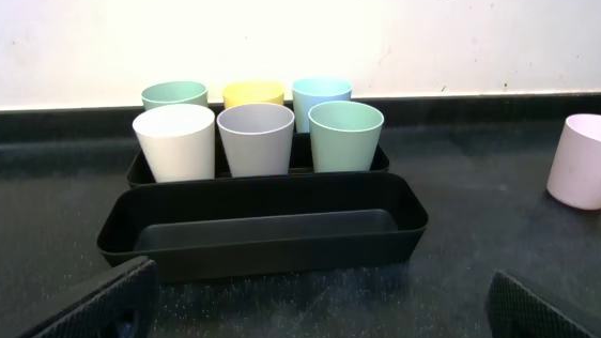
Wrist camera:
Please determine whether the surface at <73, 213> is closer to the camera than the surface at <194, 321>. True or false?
false
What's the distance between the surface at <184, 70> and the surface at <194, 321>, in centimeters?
approximately 31.1 cm
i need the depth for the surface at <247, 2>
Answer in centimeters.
approximately 40.9 cm
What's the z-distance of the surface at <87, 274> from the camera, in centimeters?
approximately 28.7 cm
